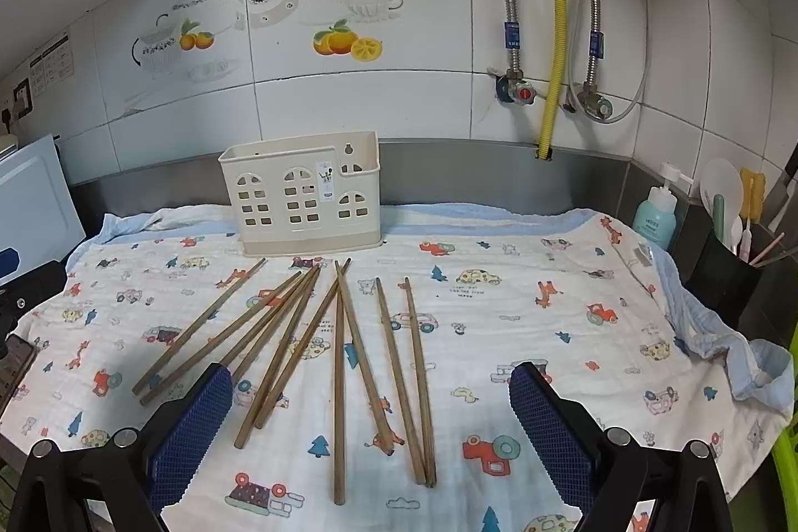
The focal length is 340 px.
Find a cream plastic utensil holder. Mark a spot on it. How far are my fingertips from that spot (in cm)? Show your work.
Where the fingertips would meet: at (370, 364), depth: about 12.9 cm
Cream plastic utensil holder: at (305, 194), depth: about 39.8 cm
Ahead = object depth - fingertip depth = 39.8 - 12.9 = 26.9 cm
Right of the fingertips: about -7.5 cm
Down from the fingertips: about -12.7 cm
Distance = sqrt(ahead^2 + right^2 + down^2) = sqrt(26.9^2 + (-7.5)^2 + (-12.7)^2) = 30.7 cm
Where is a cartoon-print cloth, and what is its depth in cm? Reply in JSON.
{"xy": [564, 291], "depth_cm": 35.5}
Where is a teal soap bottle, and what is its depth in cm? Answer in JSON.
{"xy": [653, 219], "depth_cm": 34.6}
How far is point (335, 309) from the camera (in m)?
0.36
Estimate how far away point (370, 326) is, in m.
0.34
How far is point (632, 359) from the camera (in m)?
0.26
